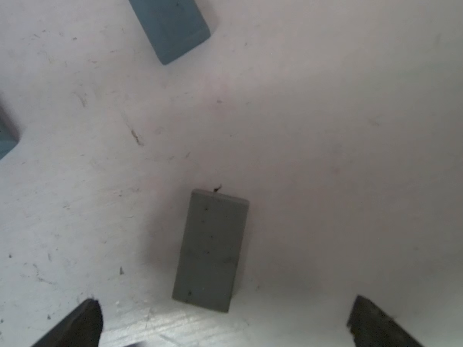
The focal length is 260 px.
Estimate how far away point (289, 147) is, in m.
0.115
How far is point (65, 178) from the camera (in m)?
0.121
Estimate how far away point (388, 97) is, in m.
0.111
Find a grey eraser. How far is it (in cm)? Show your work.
Pixel: (209, 252)
Edge pixels: (181, 245), (240, 256)
Size in the image = sqrt((240 - 181)^2 + (256 - 245)^2) = 60 px
Physical size ≈ 2.6 cm
Distance = focal length * physical size / size in the image = 260 * 2.6 / 60 = 11.3 cm
